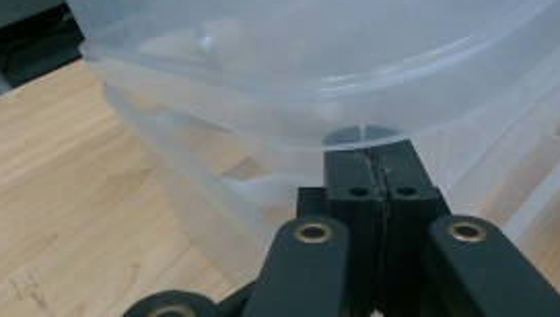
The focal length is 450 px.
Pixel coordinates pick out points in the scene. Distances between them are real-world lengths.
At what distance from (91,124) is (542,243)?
1.059 ft

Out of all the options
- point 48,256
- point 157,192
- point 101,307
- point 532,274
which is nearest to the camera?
point 532,274

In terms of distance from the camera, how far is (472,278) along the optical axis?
0.061 meters

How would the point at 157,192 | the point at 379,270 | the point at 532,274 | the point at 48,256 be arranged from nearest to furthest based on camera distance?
the point at 532,274 → the point at 379,270 → the point at 48,256 → the point at 157,192

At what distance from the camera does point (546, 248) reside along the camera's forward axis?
0.228 metres

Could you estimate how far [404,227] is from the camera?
3.27 inches

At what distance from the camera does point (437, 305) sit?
0.074 m

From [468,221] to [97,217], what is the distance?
258 mm

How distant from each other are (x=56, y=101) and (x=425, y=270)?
379 millimetres

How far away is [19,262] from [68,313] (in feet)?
0.175

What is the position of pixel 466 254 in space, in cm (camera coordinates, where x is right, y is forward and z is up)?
(2.9, 6.7, -1.5)

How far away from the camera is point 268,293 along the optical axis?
0.204ft

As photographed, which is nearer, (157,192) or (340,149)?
(340,149)

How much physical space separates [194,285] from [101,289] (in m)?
0.050

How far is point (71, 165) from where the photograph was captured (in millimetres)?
327

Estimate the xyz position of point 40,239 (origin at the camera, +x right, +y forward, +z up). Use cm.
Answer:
(-14.1, 28.1, -4.9)

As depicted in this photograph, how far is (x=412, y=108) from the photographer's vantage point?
0.105 metres

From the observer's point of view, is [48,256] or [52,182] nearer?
[48,256]

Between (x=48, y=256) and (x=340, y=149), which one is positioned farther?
(x=48, y=256)

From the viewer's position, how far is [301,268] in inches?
2.66

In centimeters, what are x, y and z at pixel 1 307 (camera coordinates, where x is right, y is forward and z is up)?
(-14.6, 24.9, -7.9)

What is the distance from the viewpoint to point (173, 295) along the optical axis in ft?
0.210

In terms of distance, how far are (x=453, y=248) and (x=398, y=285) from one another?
20 mm
